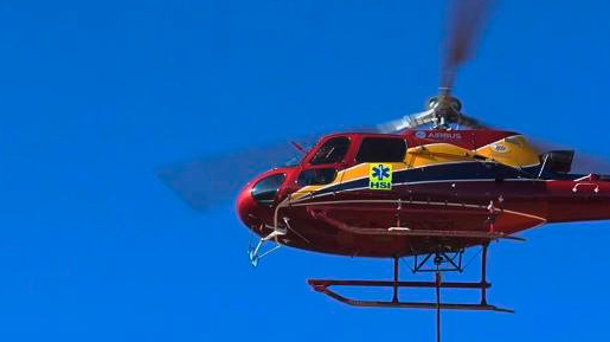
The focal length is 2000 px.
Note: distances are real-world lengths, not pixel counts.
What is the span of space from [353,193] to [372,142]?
99 cm

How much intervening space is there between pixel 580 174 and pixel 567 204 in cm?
60

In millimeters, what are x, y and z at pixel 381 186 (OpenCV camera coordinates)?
(1269, 254, 32933)

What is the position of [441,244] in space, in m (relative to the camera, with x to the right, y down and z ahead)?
(2.31, 1.25, 33.94)

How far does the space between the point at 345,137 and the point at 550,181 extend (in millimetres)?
3501

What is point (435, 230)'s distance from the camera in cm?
3315

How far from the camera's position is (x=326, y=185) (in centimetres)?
3319

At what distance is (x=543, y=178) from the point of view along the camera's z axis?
33.4m

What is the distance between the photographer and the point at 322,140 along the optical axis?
1326 inches

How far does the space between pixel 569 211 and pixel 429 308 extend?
2.85 m

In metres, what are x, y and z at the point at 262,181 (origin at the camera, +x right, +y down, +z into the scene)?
(-0.72, 0.18, 33.64)

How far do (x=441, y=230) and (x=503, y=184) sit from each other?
1295 mm

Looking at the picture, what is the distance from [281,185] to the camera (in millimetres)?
33449

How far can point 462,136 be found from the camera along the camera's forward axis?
110 feet

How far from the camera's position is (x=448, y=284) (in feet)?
112

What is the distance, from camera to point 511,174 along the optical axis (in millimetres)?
33222

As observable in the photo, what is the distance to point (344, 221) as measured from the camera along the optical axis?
3320 centimetres

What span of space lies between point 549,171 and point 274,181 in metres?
4.61
